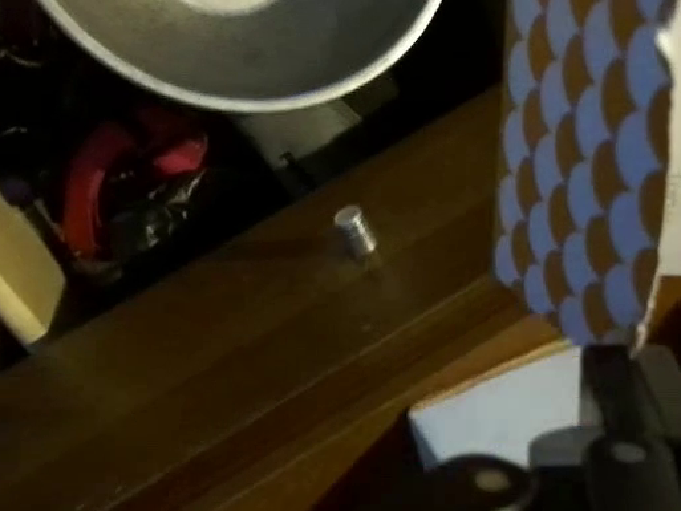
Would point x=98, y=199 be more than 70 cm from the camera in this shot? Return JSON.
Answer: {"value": false}
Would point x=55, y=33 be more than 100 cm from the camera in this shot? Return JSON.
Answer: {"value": false}
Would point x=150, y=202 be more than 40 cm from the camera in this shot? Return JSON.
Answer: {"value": true}
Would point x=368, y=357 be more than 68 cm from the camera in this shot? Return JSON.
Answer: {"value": false}
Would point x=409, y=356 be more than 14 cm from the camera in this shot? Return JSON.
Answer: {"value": true}
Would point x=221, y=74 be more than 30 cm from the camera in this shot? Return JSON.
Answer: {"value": true}
